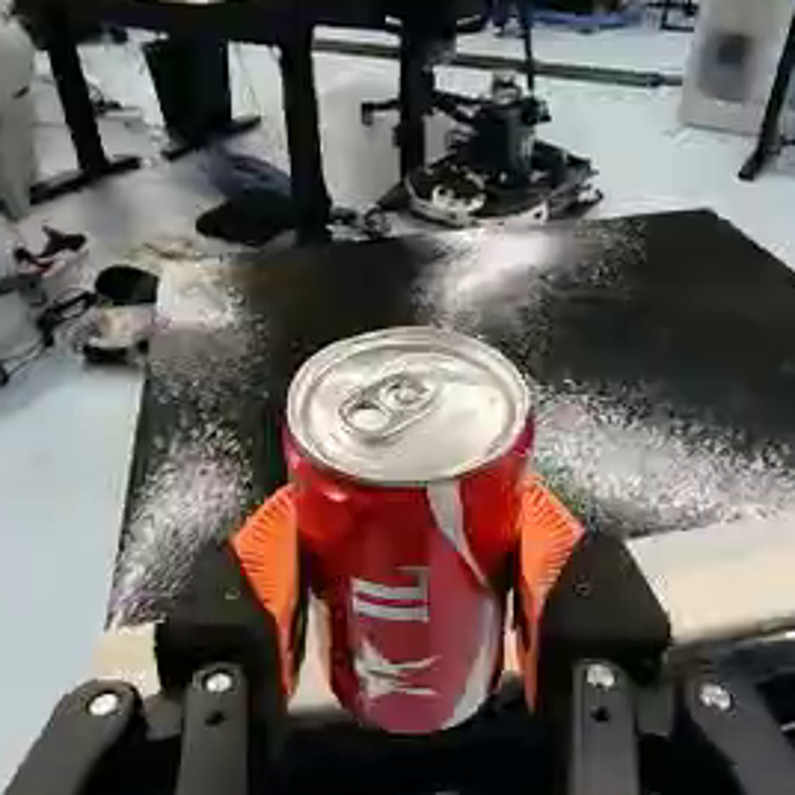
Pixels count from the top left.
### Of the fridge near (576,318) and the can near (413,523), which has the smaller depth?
The can

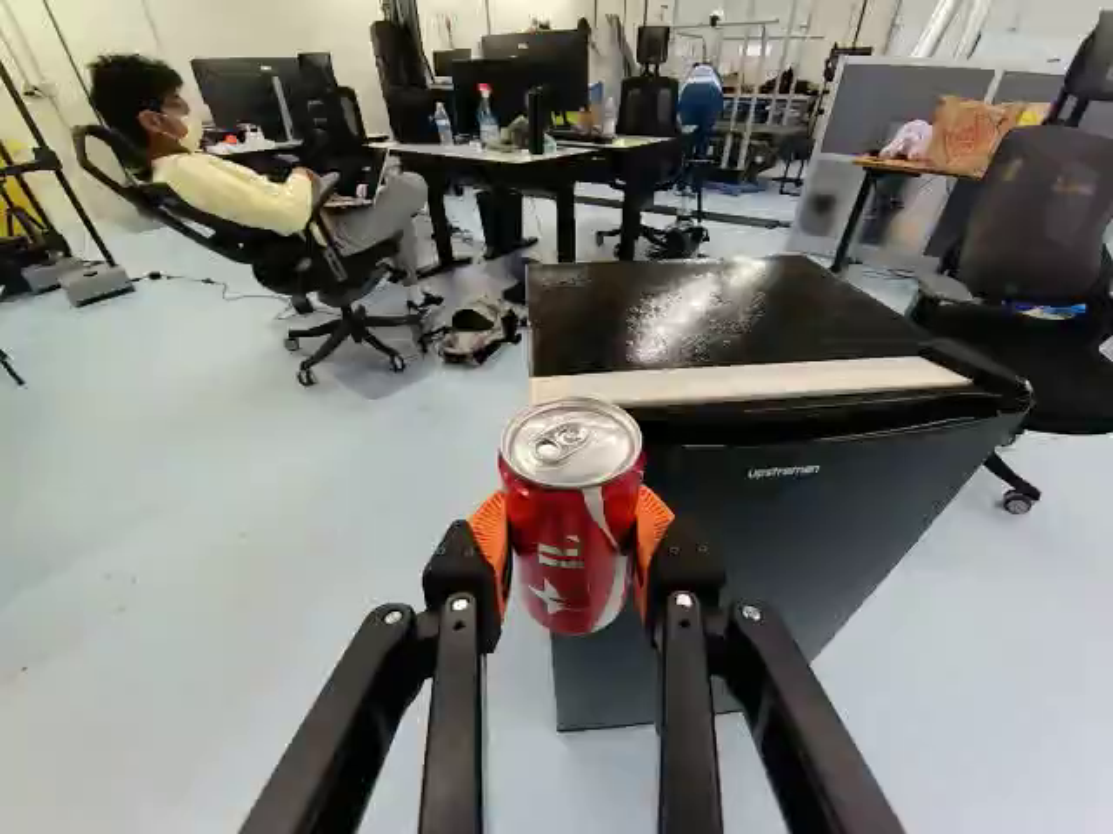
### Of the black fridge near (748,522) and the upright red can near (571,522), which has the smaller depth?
The upright red can

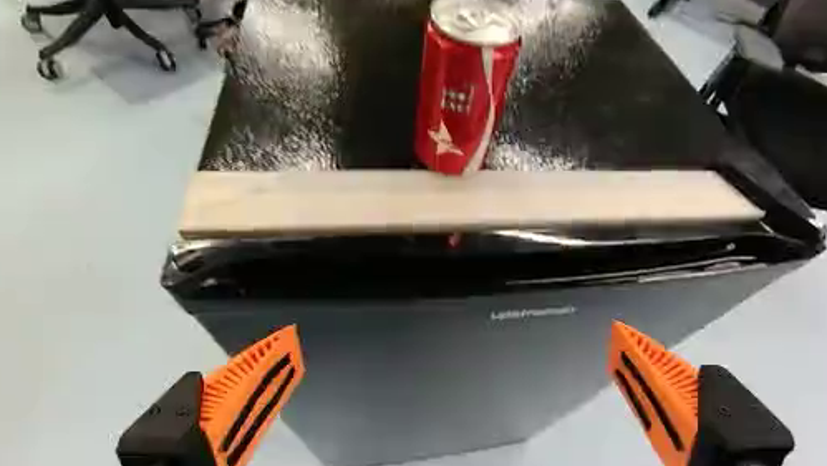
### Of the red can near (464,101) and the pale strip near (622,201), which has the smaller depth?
The red can

